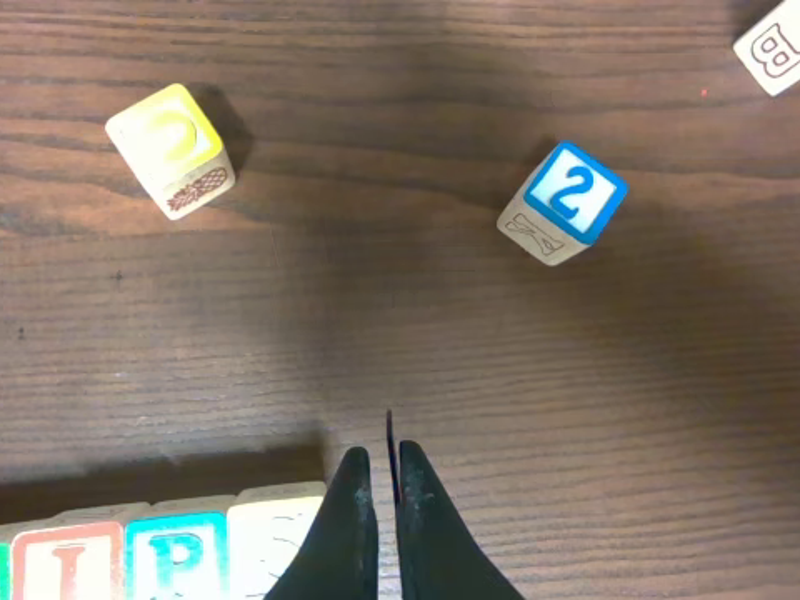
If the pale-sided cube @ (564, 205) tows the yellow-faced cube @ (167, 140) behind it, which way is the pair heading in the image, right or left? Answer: Right
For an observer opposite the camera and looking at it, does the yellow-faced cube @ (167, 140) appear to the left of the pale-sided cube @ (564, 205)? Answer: No
